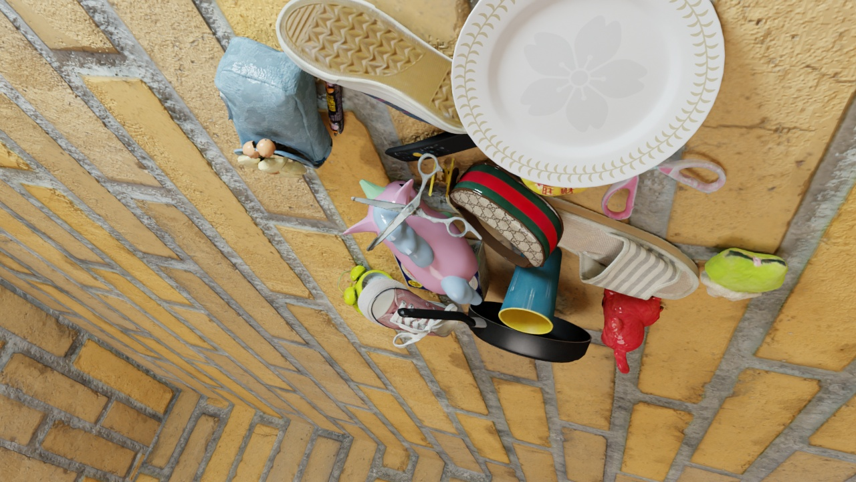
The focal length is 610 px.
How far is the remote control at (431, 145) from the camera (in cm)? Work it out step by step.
Edge pixels: (390, 156), (468, 135)
Actual size across the view ~ 10.0 cm
Apparent size = sqrt((468 - 390)**2 + (156 - 135)**2) = 81 px
Depth = focal length * actual size / apparent size = 610 * 10.0 / 81 = 75.3 cm
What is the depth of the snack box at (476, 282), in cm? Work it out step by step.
Edge pixels: (405, 283), (488, 267)
Actual size across the view ~ 14.0 cm
Apparent size = sqrt((488 - 405)**2 + (283 - 267)**2) = 85 px
Depth = focal length * actual size / apparent size = 610 * 14.0 / 85 = 100.5 cm
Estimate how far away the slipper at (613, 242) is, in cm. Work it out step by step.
Edge pixels: (546, 198), (697, 286)
Actual size across the view ~ 23.7 cm
Apparent size = sqrt((697 - 546)**2 + (286 - 198)**2) = 175 px
Depth = focal length * actual size / apparent size = 610 * 23.7 / 175 = 82.6 cm
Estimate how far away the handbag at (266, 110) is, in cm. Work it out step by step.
Edge pixels: (233, 38), (320, 166)
Actual size across the view ~ 18.7 cm
Apparent size = sqrt((320 - 233)**2 + (166 - 38)**2) = 155 px
Depth = focal length * actual size / apparent size = 610 * 18.7 / 155 = 73.6 cm
